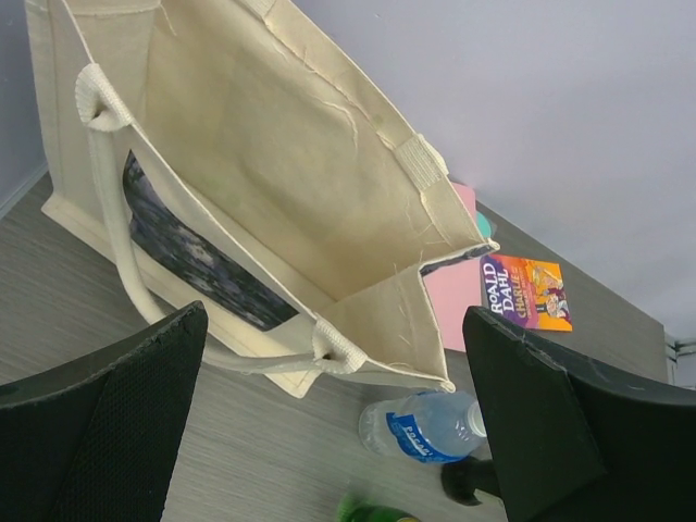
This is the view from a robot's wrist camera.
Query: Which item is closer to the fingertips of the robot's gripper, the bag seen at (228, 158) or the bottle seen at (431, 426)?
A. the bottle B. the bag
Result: A
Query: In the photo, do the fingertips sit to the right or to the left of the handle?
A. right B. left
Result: A
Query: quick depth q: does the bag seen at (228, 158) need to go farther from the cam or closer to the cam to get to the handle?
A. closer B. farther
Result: A
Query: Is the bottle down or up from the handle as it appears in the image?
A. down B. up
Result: A
